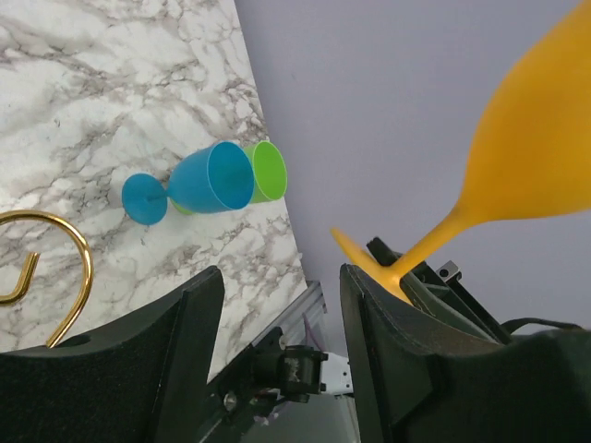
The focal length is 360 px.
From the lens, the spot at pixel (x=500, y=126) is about 14.9 cm away.
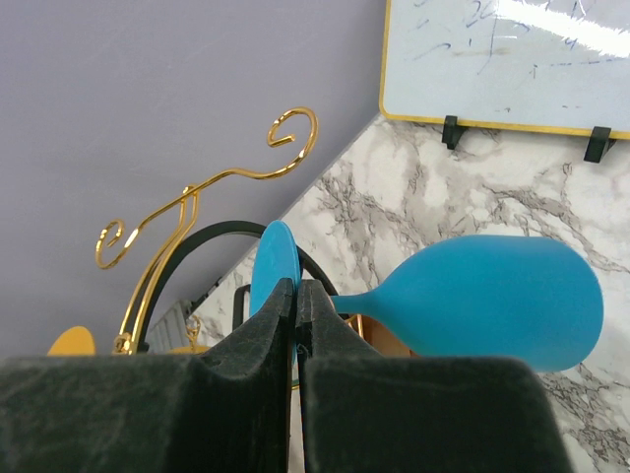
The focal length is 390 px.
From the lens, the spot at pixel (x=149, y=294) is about 23.0 cm away.
